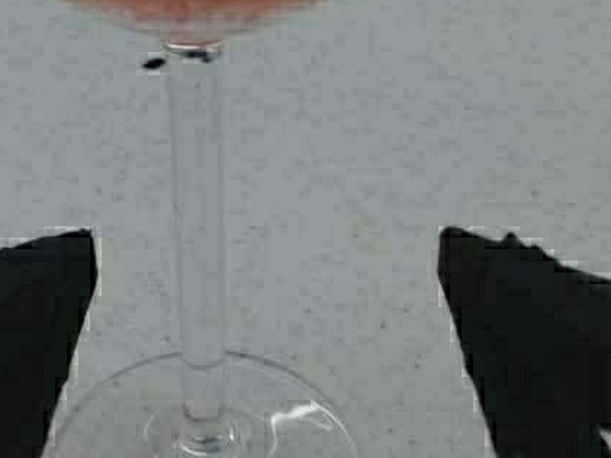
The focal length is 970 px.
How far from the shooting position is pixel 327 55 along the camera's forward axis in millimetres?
374

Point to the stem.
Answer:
[196,221]

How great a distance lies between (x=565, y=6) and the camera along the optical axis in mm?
415

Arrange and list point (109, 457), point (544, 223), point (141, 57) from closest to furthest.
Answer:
point (109, 457) < point (544, 223) < point (141, 57)

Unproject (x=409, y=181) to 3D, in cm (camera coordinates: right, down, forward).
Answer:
(3.3, -1.5, 30.6)

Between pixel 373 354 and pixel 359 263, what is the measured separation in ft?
0.121

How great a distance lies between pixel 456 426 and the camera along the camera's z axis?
8.89 inches

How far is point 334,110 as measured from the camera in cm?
34.1

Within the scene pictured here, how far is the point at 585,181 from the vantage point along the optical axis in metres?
0.308

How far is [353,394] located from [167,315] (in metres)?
0.056

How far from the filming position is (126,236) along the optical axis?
281 millimetres

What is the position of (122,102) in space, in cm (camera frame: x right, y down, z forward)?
(-6.6, -4.6, 34.4)

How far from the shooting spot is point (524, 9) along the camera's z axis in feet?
1.350

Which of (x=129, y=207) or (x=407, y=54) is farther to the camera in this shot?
(x=407, y=54)

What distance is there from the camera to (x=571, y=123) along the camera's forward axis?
33.6 centimetres

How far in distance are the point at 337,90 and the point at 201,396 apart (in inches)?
6.30

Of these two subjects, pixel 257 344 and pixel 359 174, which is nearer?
pixel 257 344

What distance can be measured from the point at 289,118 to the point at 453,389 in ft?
0.439
